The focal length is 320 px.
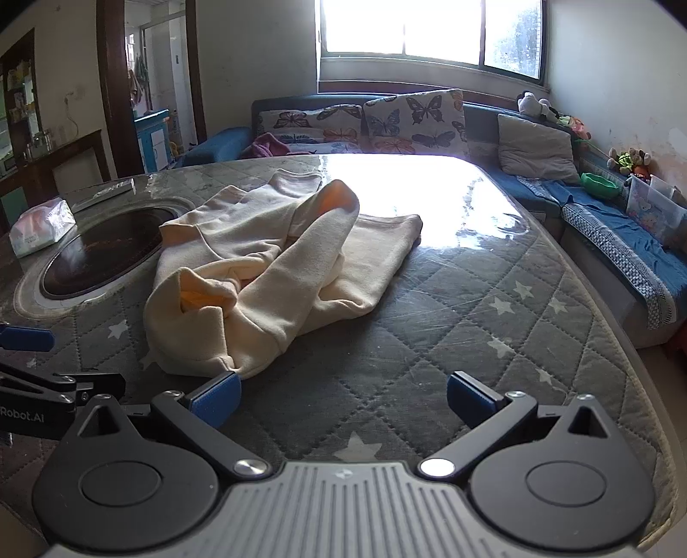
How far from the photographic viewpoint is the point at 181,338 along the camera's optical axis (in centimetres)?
17.0

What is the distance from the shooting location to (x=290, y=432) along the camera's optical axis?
168 millimetres

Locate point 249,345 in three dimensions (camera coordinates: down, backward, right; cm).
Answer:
(2.9, -18.5, -5.8)

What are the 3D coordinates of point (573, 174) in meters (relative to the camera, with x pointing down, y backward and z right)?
(-0.767, -1.509, 1.420)

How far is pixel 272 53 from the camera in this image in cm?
147.6

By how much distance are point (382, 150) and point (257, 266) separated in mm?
1668

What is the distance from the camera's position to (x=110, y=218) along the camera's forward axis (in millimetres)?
426

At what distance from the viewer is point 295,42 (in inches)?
57.04

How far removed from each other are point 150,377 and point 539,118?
2415 millimetres

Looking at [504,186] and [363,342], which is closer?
[363,342]

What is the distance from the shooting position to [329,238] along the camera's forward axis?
0.253 metres

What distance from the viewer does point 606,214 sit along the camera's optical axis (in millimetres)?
1185

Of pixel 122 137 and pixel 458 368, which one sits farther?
pixel 122 137

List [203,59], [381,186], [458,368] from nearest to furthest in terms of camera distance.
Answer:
1. [458,368]
2. [381,186]
3. [203,59]

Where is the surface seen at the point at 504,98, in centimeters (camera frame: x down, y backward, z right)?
(-151.5, -186.9, 120.8)

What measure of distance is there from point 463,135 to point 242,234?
178.2 centimetres

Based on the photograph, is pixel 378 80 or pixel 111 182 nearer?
pixel 111 182

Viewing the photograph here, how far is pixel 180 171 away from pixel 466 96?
7.132ft

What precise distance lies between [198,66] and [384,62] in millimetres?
1383

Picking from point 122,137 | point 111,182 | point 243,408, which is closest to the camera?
point 243,408

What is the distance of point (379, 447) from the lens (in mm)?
161

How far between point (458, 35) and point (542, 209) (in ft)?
5.939

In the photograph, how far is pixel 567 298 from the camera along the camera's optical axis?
262 millimetres
